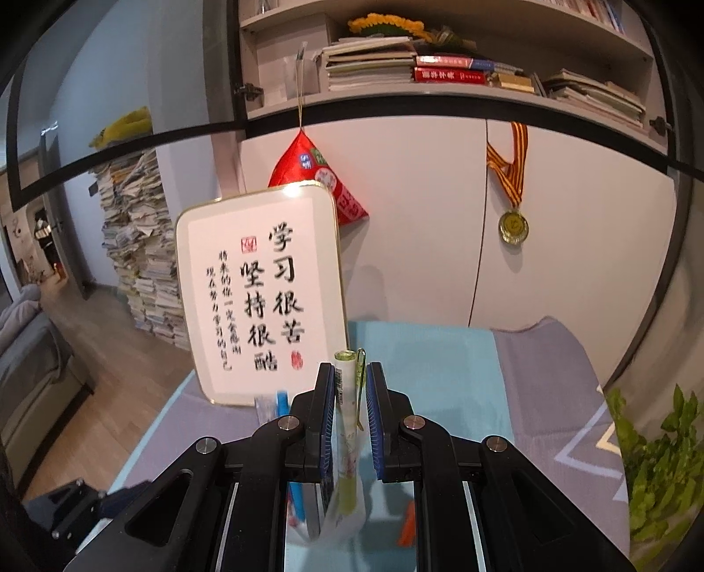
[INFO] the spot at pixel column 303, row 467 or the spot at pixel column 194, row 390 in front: The spot at pixel column 303, row 467.
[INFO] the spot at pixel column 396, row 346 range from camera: 36.4 cm.
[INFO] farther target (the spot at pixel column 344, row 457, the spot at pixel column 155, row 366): The spot at pixel column 155, row 366.
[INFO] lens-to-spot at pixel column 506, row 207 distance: 42.6 cm.
